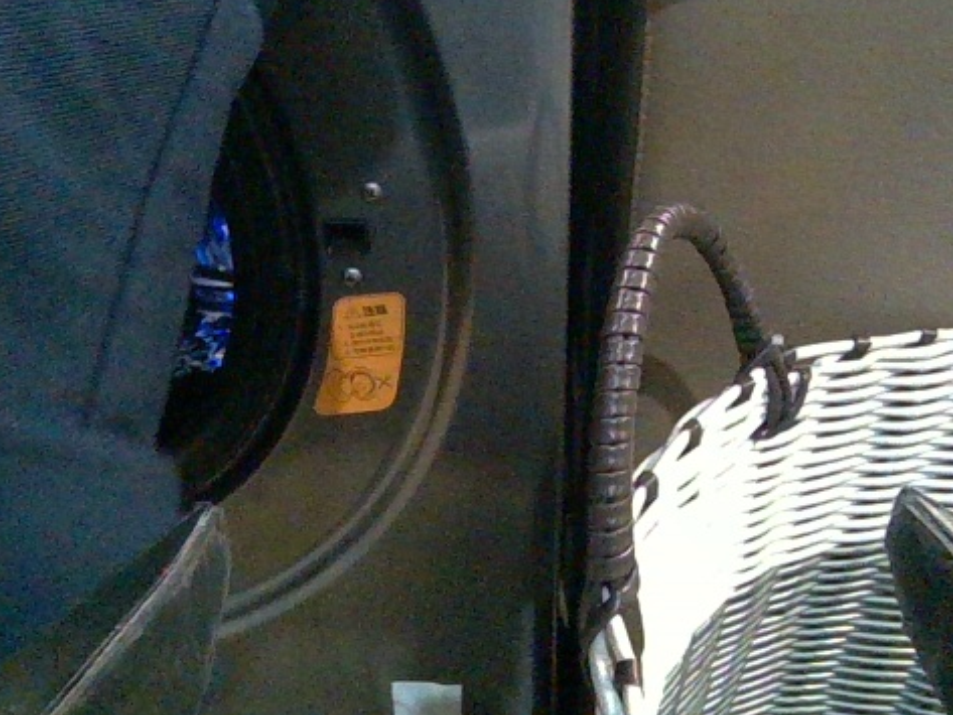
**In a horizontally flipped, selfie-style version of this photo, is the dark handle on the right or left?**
left

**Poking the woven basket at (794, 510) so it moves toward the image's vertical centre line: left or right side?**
right

